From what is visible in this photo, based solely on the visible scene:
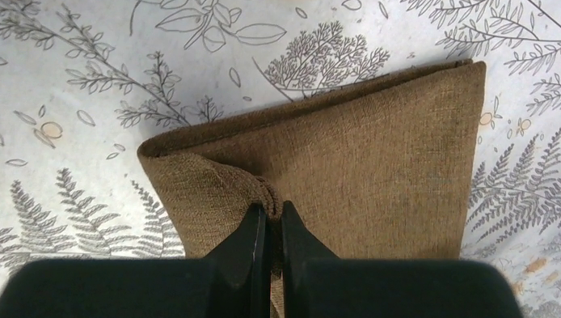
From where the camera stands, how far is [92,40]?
4.90 inches

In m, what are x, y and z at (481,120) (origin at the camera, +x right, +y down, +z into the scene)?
(0.116, -0.022, 0.199)

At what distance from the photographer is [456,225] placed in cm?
23.3

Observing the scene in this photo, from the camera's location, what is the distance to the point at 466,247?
10.67 inches

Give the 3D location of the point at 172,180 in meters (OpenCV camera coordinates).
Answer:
(-0.045, 0.009, 0.146)

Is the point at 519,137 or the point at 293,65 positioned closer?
the point at 293,65

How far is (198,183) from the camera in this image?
145 mm

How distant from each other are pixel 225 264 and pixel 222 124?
8.7cm

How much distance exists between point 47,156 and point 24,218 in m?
0.037

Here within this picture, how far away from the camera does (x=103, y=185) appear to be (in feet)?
0.517

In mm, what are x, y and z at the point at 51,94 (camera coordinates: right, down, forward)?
(-87, -25, 131)

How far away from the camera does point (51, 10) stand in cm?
11.6

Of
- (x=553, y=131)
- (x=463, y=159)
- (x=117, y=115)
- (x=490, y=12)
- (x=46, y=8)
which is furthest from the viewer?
(x=553, y=131)

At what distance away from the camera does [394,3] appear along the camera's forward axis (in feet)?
0.483

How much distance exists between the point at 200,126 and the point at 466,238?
221 mm

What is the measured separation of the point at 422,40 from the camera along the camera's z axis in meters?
0.160

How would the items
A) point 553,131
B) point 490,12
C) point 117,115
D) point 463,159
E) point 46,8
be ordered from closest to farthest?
point 46,8
point 117,115
point 490,12
point 463,159
point 553,131

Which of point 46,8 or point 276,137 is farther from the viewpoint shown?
point 276,137

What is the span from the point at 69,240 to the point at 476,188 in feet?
0.803

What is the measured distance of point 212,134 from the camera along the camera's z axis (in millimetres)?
155

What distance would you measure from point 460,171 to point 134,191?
0.593 ft
